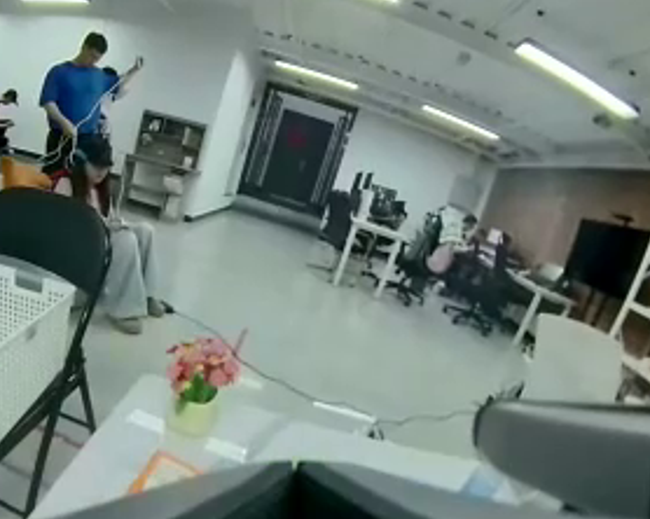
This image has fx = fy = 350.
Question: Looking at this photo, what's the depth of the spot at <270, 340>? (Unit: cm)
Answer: About 208.1 cm.

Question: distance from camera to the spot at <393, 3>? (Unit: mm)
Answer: About 2881 mm.

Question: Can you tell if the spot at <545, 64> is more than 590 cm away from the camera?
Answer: No.

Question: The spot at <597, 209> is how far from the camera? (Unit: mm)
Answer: About 3966 mm.

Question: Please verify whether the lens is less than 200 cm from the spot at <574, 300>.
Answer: No.

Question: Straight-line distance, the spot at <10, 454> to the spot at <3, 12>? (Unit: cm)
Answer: About 627.0 cm.

